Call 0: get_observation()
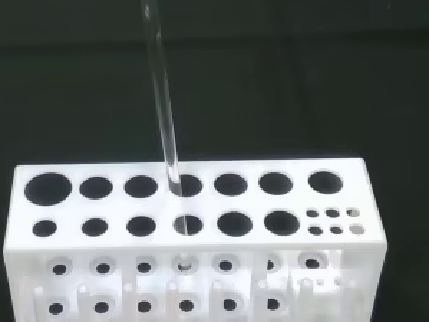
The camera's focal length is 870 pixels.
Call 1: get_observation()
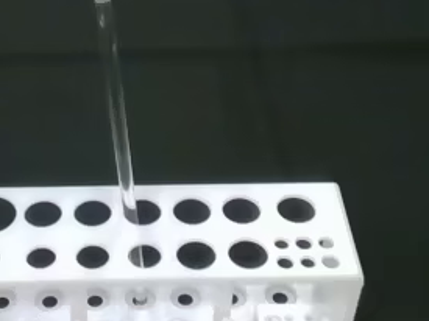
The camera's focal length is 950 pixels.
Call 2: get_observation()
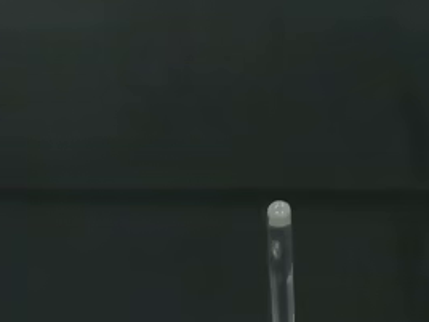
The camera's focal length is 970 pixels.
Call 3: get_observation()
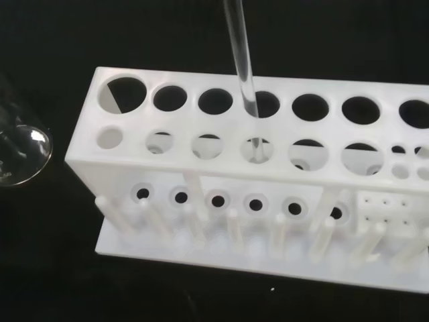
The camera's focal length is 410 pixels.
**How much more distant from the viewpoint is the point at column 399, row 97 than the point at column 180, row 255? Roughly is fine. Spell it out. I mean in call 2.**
thirteen centimetres

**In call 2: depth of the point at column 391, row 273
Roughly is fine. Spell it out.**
sixty-four centimetres

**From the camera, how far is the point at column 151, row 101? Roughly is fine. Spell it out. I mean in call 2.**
seventy-six centimetres

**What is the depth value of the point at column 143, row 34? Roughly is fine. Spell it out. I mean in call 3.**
forty centimetres

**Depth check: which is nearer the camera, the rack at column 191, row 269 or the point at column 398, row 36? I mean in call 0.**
the rack at column 191, row 269

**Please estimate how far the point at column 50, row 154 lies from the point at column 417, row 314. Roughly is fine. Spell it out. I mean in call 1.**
twenty-eight centimetres

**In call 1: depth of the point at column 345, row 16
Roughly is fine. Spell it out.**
eighty-five centimetres

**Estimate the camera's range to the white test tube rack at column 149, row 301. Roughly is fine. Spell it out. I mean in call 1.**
fifty-three centimetres

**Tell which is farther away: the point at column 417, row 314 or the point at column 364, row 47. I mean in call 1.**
the point at column 364, row 47

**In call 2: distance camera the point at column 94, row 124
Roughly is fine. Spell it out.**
seventy-four centimetres

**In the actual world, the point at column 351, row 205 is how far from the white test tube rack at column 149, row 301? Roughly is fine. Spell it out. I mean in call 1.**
twenty-one centimetres

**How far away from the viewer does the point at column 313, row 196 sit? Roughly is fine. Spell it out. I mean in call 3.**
thirty centimetres

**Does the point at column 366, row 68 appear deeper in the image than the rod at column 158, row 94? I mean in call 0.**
yep

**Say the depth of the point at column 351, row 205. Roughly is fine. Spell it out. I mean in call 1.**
sixty-nine centimetres

